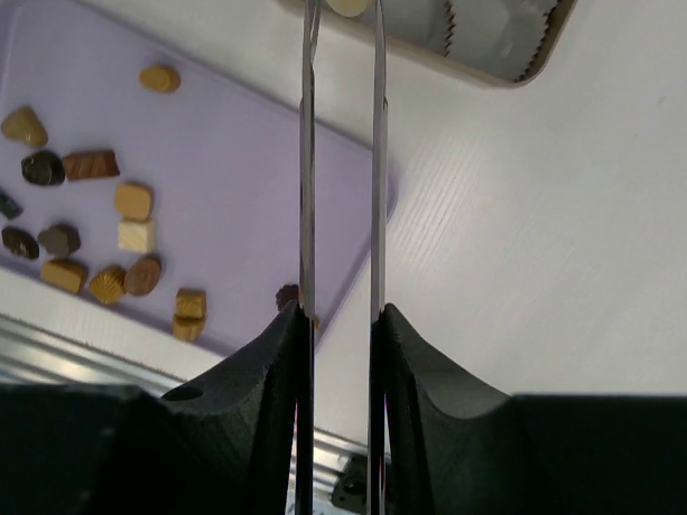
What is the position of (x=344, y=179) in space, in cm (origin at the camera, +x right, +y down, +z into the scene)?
(0.1, -6.1, 34.1)

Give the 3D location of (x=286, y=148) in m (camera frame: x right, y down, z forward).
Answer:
(-0.043, -0.083, 0.334)

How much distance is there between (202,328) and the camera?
386 mm

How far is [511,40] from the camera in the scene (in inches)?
11.76

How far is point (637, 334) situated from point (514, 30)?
0.29 metres

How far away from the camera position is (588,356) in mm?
402

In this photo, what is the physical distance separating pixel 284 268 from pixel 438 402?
1.004ft

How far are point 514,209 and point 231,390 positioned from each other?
31.9 cm

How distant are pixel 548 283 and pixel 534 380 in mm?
102

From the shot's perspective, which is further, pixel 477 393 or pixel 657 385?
pixel 657 385

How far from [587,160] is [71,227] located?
41.5 cm

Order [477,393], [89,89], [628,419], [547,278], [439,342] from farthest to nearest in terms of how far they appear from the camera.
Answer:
[439,342], [547,278], [89,89], [477,393], [628,419]

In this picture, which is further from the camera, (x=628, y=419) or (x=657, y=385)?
(x=657, y=385)

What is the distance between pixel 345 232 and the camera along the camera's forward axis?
358mm

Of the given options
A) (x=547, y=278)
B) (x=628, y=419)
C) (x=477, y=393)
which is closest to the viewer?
(x=628, y=419)

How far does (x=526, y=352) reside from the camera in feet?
1.32

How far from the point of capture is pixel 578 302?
38.1 cm

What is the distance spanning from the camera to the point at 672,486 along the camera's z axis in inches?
1.18

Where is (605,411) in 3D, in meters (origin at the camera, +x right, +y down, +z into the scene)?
(0.021, 0.012, 0.034)

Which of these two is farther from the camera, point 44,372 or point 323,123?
point 44,372

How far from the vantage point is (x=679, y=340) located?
0.39m

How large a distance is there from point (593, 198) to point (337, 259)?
0.21 m

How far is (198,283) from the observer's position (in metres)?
0.38
